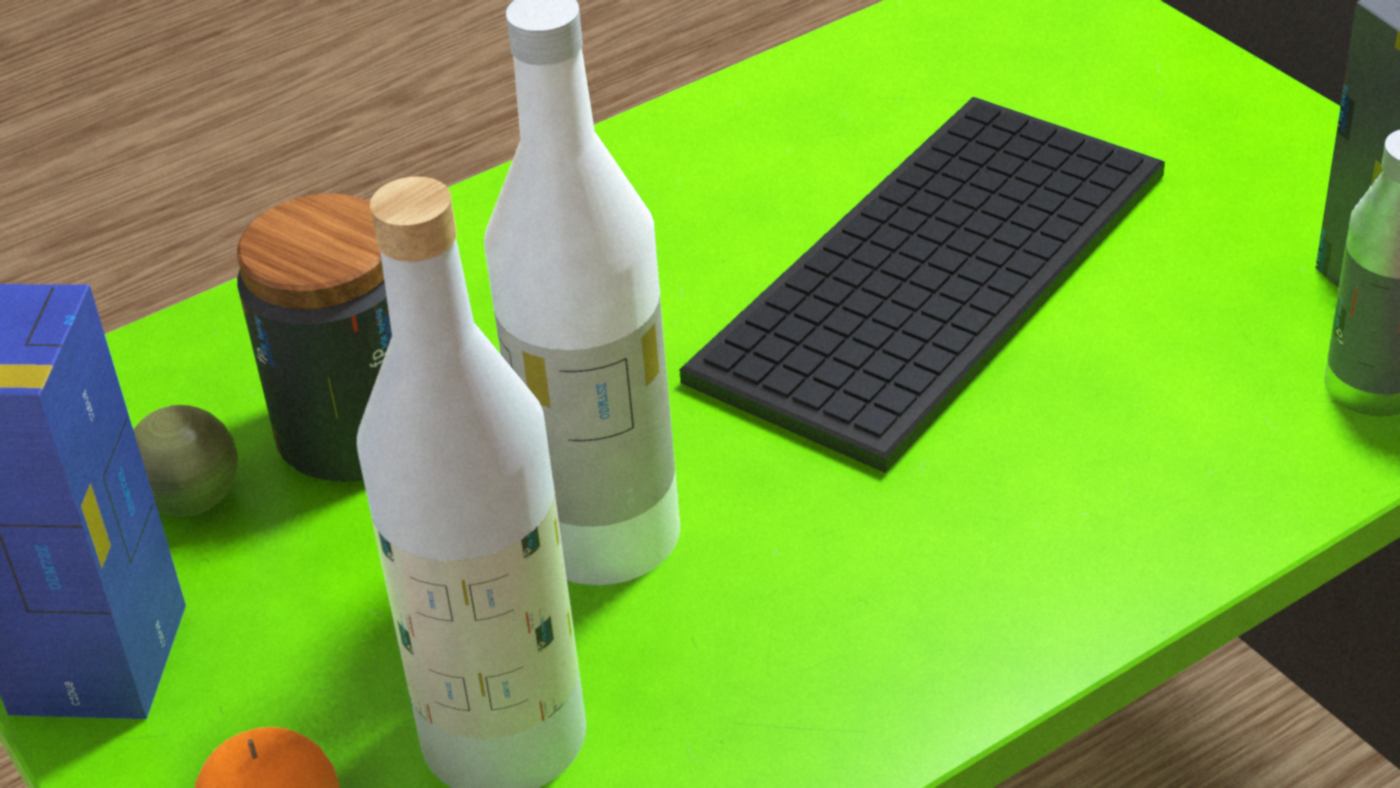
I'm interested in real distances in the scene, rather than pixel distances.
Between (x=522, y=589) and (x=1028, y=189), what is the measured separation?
0.489m

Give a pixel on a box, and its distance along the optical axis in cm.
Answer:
[75, 521], 96.6 cm

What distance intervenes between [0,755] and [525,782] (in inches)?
40.86

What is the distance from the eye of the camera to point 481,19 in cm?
273.1

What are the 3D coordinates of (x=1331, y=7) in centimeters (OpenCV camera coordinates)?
(42.2, -25.8, 150.8)

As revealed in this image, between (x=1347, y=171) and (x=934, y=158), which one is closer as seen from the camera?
(x=1347, y=171)

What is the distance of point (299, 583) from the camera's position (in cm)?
111.2

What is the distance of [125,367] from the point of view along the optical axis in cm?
124.6

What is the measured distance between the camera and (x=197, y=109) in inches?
103.07

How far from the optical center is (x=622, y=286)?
0.988 metres

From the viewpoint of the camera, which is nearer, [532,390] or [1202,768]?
[532,390]

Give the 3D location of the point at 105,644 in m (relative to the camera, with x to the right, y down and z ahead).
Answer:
(-0.268, 0.113, 1.017)

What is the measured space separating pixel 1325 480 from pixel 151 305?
151.1 centimetres

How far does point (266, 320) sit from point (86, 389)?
14.1cm

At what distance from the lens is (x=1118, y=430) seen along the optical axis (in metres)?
1.162

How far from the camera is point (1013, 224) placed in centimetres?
127.3

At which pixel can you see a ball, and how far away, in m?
[186, 458], 1.116 m

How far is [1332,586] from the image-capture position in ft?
5.823
